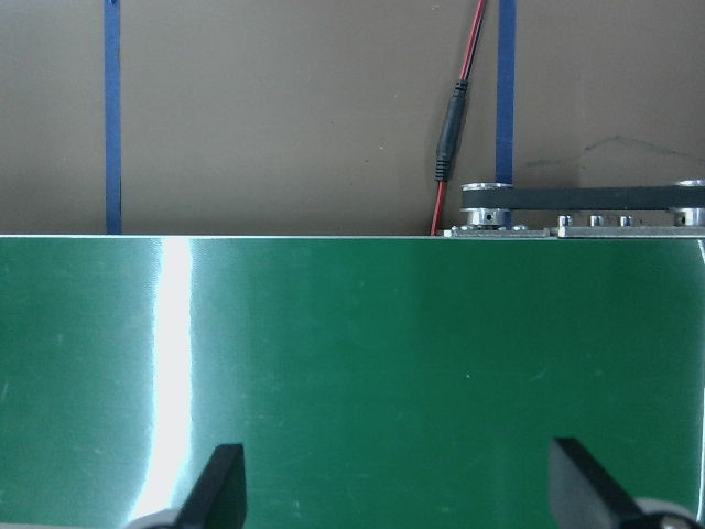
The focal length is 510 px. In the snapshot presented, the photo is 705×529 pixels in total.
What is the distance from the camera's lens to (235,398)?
0.839 feet

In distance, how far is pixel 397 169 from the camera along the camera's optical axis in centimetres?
31.0

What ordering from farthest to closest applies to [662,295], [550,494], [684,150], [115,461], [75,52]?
[75,52], [684,150], [115,461], [662,295], [550,494]

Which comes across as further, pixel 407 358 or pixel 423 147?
pixel 423 147

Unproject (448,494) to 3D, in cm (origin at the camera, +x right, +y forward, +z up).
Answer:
(4.4, 24.9, -11.4)

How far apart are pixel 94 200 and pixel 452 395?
25.0 cm

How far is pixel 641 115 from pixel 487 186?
11.4 cm

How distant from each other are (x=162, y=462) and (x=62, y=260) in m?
0.115

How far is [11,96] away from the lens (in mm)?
324

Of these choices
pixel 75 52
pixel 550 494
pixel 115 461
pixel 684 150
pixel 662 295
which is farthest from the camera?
pixel 75 52

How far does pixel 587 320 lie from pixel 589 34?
6.81 inches

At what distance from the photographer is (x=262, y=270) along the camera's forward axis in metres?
0.252

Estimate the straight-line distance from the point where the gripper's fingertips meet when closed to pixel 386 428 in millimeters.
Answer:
94

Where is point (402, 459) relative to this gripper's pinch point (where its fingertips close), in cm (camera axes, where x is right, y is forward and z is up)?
(1.1, 9.1, -3.7)

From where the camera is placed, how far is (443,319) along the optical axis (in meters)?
0.246

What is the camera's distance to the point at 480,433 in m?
0.247

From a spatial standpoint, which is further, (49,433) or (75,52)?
(75,52)

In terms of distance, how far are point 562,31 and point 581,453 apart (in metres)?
0.256

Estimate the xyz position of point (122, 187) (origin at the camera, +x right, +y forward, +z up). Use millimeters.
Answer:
(-150, 322, 46)

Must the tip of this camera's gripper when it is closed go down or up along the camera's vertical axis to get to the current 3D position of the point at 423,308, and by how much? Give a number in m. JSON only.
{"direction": "up", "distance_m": 0.037}

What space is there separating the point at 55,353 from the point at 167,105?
0.160 metres

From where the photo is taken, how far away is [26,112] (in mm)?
324

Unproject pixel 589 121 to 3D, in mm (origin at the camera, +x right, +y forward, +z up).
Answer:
(136, 300, 82)

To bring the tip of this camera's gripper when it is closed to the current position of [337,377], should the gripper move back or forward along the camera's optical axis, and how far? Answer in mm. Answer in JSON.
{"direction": "forward", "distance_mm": 92}

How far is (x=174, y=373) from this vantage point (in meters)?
0.257

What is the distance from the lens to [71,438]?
10.29 inches

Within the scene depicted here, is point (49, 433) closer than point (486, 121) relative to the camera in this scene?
Yes
